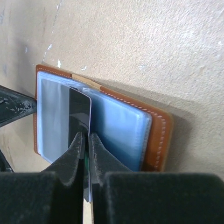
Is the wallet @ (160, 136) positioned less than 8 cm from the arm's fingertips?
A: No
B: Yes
B
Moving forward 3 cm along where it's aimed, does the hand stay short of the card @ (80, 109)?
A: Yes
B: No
B
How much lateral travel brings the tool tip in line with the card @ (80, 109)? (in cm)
0.5 cm left
